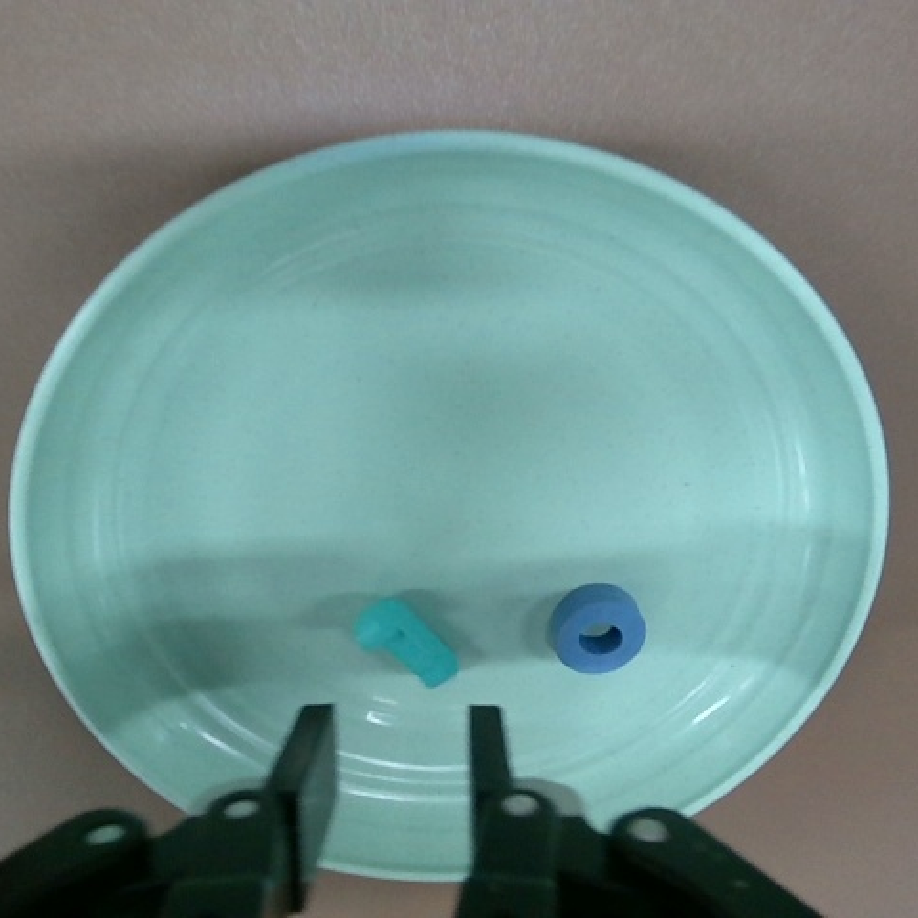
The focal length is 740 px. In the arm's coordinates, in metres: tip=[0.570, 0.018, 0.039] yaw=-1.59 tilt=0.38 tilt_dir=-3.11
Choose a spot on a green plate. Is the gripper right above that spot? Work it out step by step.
Green plate: at (459, 383)
Where the gripper would land: (402, 643)
Offset right in the image ~ 0.017 m
Offset up in the image ~ 0.069 m
Image right, in the arm's axes = (cos(yaw), sin(yaw)) = (cos(-1.59), sin(-1.59)) = (-0.019, -1.000)
Image up, in the arm's axes = (-sin(yaw), cos(yaw)) = (1.000, -0.019)
Move = offset right * image right + offset up * image up = 0.017 * (-0.019, -1.000) + 0.069 * (1.000, -0.019) = (0.069, -0.018) m
Goal = tip + move = (0.570, 0.018) + (0.069, -0.018) = (0.639, 0.000) m
Length of the move = sqrt(0.069**2 + (-0.018)**2) = 0.071 m
Lined up (within 0.02 m)? 0.071 >= 0.02, so no
